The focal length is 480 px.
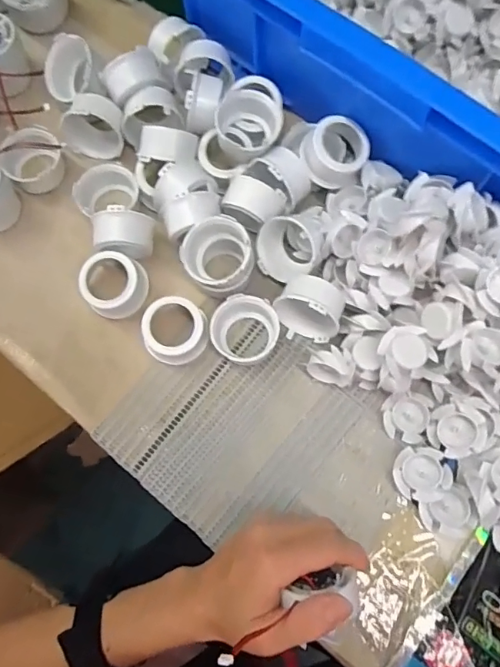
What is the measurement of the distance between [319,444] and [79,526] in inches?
33.16

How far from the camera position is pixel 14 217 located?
436 millimetres

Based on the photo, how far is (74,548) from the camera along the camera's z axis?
3.369 feet

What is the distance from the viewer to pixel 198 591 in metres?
0.32

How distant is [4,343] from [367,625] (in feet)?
1.18

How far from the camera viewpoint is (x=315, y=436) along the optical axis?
1.247 feet

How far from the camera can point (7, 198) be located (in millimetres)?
431

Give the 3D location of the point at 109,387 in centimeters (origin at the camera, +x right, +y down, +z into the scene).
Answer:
(-11.5, 4.4, 38.7)

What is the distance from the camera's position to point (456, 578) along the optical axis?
0.35 m

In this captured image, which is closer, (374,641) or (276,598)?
(276,598)

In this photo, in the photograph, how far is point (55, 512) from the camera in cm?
98.9

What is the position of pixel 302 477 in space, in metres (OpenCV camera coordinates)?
(0.040, 0.112, 0.371)

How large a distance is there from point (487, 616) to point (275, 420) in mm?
204

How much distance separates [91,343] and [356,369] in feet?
0.72

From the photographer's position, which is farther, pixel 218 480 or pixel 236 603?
pixel 218 480

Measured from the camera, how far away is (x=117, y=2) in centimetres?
49.7

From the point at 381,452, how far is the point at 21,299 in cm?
33.0

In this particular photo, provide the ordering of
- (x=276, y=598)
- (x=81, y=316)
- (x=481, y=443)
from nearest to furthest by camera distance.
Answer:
(x=276, y=598)
(x=481, y=443)
(x=81, y=316)

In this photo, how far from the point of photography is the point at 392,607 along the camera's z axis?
0.34m

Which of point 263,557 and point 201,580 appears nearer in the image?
point 263,557

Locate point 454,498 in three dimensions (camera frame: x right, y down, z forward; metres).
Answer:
(0.152, 0.124, 0.361)

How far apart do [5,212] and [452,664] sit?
1.652 ft

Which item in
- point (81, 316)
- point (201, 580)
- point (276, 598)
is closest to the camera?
point (276, 598)
